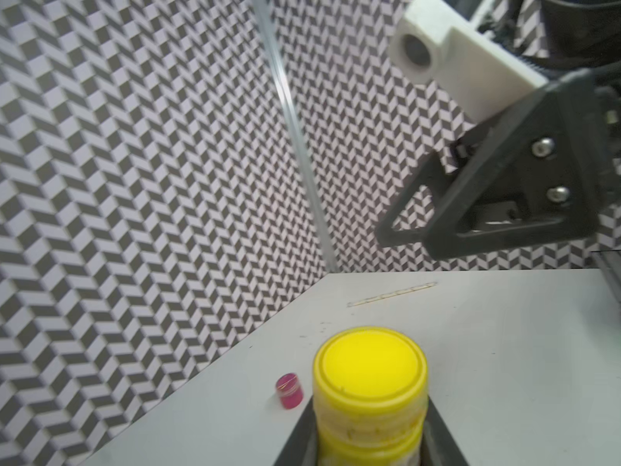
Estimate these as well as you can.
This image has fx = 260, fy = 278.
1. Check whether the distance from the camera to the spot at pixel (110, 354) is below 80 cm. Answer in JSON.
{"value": true}
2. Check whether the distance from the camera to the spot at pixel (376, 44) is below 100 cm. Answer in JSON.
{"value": true}
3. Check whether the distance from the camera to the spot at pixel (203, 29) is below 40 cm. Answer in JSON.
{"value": false}
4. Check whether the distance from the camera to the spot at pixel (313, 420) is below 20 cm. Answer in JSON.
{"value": true}
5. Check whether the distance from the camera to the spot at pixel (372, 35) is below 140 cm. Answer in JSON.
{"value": true}
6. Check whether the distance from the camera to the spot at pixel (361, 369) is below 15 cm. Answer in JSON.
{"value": true}
